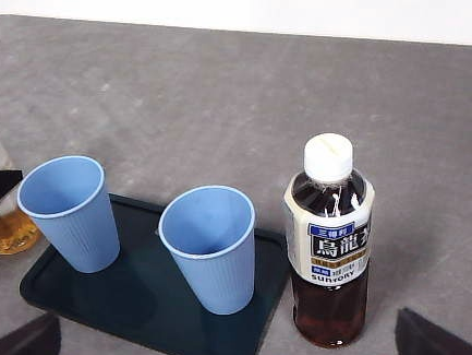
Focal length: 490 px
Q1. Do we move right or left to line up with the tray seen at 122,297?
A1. My answer: left.

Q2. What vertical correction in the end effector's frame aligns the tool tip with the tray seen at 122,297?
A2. Move the gripper 19.5 cm down.

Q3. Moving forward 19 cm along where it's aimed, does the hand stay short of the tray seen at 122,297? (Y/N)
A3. Y

